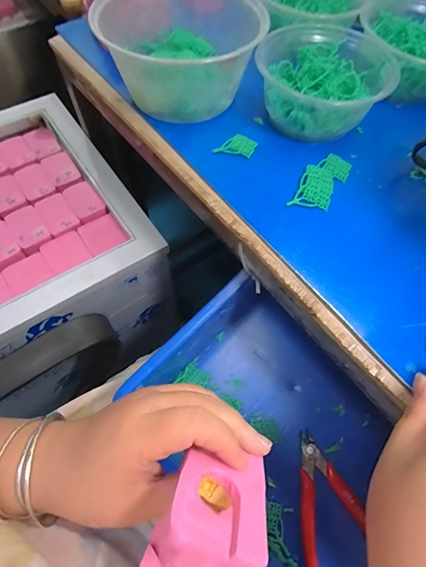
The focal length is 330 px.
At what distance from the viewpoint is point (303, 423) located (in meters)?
0.353

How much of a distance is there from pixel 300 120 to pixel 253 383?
0.282 m

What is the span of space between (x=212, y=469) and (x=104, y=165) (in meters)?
0.477

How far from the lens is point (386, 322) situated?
0.843ft

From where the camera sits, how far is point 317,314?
26.4 centimetres

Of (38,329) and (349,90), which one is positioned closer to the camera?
(349,90)

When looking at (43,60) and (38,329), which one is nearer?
(38,329)

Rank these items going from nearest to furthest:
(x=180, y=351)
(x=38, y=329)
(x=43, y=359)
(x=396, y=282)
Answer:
(x=396, y=282), (x=180, y=351), (x=43, y=359), (x=38, y=329)

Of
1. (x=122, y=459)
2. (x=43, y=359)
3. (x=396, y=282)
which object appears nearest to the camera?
(x=122, y=459)

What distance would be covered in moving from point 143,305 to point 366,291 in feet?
1.298

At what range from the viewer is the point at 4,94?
0.713 m

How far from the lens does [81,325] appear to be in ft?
1.404

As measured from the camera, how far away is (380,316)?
0.852 feet

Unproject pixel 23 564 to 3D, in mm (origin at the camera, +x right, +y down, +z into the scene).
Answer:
(-97, 145, 171)

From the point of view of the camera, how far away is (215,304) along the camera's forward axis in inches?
13.42

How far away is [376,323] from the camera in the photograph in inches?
10.11

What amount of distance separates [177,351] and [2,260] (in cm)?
30.9

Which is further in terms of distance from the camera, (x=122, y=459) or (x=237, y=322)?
(x=237, y=322)

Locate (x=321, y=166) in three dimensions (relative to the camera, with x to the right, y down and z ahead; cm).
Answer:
(10.7, -11.4, 32.6)

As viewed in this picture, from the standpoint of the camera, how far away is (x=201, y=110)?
0.343 meters

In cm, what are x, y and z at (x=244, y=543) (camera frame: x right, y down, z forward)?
(1.4, 11.3, 14.4)

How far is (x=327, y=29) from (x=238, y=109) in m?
0.118

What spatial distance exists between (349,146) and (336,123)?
37mm
